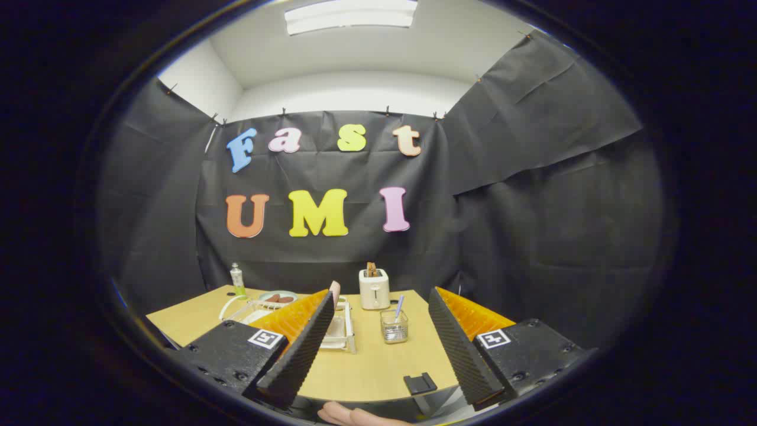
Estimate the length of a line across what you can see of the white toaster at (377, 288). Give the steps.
Physical span ≈ 12.5 cm
Edges: (359, 290), (389, 287)
Apparent span = √((389 - 359)² + (290 - 287)²) = 30 px
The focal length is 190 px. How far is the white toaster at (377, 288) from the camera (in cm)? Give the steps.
Distance from the camera = focal length × physical span / apparent span = 190 × 12.5 / 30 = 79.2 cm
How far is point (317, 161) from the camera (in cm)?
111.0
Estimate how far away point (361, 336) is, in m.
0.484
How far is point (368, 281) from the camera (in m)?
0.748
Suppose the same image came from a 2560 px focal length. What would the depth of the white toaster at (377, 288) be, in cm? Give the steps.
Distance from the camera = focal length × physical span / apparent span = 2560 × 12.5 / 30 = 1066.7 cm
